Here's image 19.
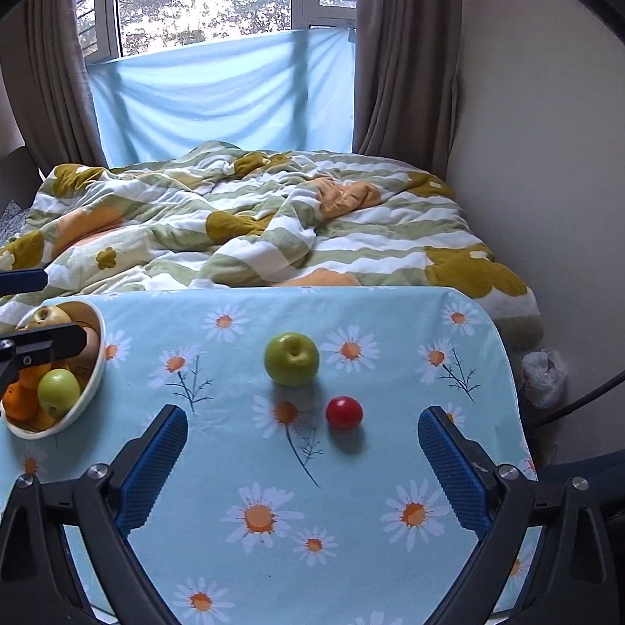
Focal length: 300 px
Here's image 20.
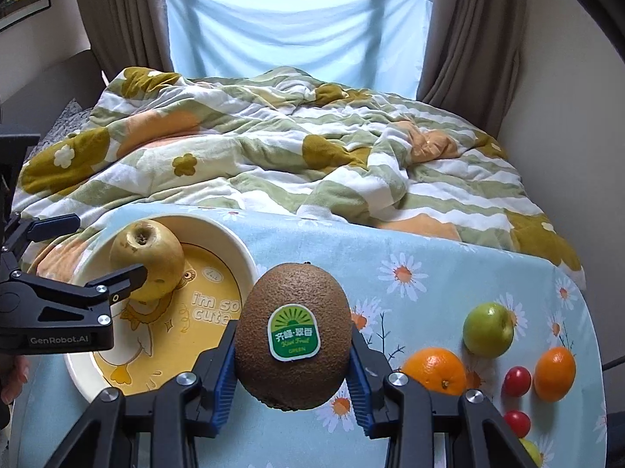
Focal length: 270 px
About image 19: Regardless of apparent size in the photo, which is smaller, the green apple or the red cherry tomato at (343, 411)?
The red cherry tomato
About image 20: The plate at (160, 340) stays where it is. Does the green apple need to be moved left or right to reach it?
Left
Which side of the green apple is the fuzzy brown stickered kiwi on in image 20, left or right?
Left
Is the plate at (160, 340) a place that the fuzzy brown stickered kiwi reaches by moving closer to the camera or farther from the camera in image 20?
Farther
